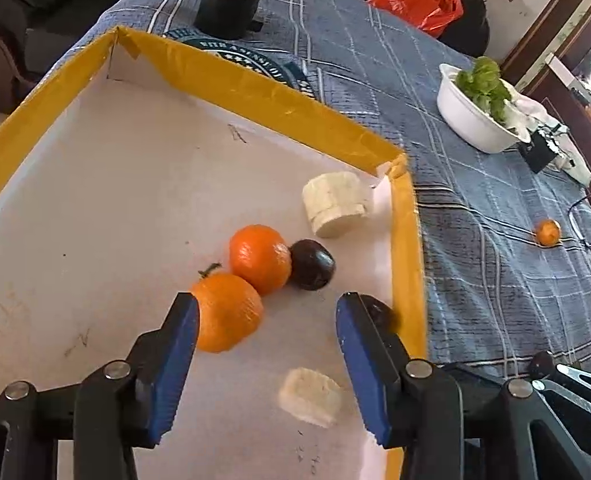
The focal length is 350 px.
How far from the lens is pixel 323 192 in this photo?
209 mm

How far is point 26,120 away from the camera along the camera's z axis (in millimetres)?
131

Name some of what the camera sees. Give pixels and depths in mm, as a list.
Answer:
- loose orange (547, 232): 360 mm
- red bag (420, 1): 888 mm
- yellow-rimmed white tray (408, 236): 216 mm
- dark jar (228, 1): 276 mm

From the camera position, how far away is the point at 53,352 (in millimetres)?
123

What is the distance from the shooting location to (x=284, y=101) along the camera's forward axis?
0.228 meters

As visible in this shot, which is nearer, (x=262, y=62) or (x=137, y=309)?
(x=137, y=309)

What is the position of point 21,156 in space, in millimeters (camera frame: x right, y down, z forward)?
(-142, -40, 139)

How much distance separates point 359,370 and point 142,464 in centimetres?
10.6

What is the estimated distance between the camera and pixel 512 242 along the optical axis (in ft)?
1.108

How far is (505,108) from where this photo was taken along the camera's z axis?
0.417 metres

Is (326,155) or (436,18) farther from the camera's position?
(436,18)

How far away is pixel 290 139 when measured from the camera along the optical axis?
0.816ft

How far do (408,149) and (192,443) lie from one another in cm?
28.2

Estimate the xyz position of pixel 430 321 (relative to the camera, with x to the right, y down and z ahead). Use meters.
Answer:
(0.096, 0.059, 0.234)

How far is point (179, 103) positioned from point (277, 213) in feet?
0.342

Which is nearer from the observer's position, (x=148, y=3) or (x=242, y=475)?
(x=242, y=475)

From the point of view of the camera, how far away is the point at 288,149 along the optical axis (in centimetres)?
25.0

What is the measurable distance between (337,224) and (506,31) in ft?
6.754
